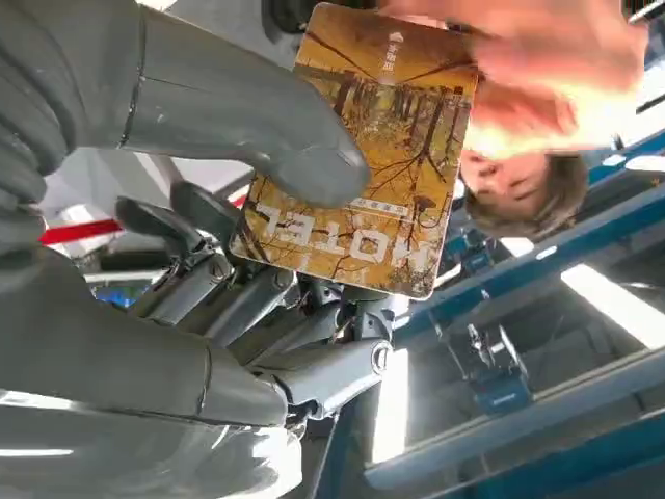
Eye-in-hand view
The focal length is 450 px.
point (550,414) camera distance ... 2.23 m
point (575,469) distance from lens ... 2.09 m
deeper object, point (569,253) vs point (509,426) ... point (569,253)
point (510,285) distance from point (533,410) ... 2.00 m
